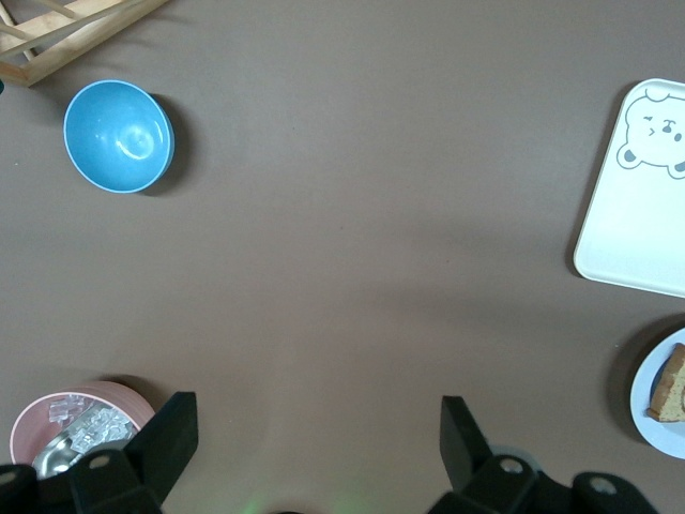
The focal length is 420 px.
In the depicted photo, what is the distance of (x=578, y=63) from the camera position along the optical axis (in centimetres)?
52.6

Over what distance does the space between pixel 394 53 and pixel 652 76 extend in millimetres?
332

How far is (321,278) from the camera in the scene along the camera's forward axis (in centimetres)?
59.5

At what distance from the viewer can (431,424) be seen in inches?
25.16

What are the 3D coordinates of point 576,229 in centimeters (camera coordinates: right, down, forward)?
(31.9, -4.4, 57.0)

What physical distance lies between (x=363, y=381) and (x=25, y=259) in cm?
53.0

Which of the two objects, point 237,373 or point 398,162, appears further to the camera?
point 237,373

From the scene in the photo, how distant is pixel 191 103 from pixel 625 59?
0.56 meters

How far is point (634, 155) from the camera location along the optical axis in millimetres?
546

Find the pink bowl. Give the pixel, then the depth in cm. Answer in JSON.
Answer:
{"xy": [35, 432], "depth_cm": 59.6}

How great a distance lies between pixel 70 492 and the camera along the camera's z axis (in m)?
0.10

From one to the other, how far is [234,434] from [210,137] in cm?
45.0

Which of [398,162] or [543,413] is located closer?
[398,162]

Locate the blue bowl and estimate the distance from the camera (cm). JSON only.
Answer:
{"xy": [118, 135], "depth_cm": 54.4}

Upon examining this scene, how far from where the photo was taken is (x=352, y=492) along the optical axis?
0.67 m

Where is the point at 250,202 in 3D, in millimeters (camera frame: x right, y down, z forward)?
(-132, -81, 575)

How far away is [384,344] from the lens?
2.013ft

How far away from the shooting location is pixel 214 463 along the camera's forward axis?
66.4 centimetres

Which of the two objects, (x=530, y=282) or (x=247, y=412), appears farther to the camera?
(x=247, y=412)
